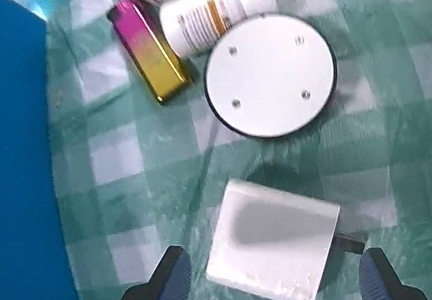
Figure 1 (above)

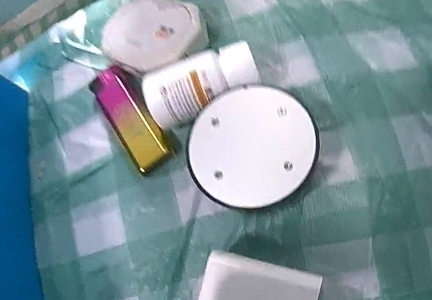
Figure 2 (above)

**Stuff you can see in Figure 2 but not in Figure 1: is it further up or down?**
up

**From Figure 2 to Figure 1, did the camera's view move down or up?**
down

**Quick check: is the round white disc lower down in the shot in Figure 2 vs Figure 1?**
yes

